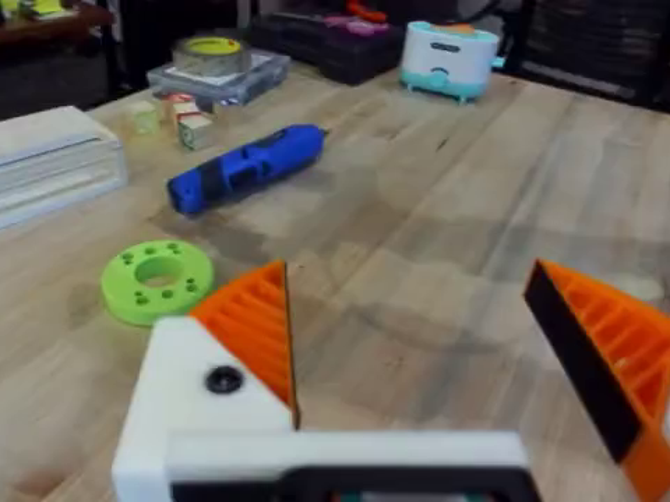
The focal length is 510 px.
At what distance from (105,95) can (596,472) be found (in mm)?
3054

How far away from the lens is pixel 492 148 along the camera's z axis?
0.68 m

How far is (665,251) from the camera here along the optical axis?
0.53 m

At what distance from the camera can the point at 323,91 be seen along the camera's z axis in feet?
2.59

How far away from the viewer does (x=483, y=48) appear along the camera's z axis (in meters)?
0.75

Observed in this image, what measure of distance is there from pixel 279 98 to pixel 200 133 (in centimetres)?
20.2

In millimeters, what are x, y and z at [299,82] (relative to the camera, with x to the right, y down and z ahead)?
(-58, -268, 809)

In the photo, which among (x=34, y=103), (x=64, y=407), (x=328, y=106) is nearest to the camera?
(x=64, y=407)

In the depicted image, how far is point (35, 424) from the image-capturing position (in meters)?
0.30

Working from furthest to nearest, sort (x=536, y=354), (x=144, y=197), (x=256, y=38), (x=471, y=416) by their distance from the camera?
(x=256, y=38), (x=144, y=197), (x=536, y=354), (x=471, y=416)

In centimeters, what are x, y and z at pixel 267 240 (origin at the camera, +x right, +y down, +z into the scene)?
(-6.4, -1.0, 47.4)

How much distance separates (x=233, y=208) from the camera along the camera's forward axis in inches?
20.11

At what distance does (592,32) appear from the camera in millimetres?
1560

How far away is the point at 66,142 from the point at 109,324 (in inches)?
8.74

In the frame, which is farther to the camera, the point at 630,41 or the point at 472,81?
the point at 630,41

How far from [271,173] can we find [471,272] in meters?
0.23

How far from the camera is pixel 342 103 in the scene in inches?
29.77

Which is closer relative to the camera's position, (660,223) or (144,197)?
(144,197)

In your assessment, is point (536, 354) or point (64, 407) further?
point (536, 354)

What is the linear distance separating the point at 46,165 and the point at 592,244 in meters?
0.54

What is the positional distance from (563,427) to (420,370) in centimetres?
9.6

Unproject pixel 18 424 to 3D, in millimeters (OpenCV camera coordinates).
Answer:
(-196, 108, 299)

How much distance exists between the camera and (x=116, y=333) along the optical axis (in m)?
0.36
